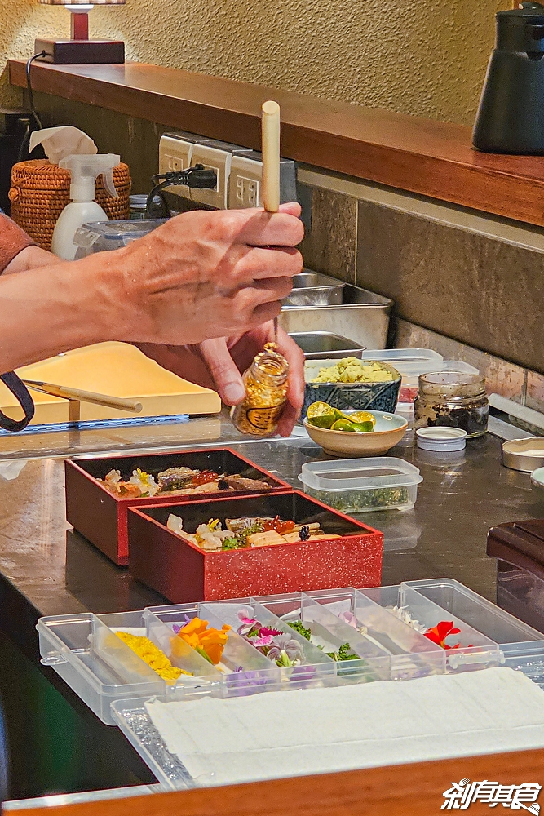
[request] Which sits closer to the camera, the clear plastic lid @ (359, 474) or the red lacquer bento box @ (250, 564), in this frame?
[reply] It looks like the red lacquer bento box is nearer.
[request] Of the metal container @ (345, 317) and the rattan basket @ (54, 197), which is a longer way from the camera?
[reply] The rattan basket is deeper.
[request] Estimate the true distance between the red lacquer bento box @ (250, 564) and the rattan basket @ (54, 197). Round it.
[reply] I'd say 50 in.
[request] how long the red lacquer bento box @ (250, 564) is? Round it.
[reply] 7 in.
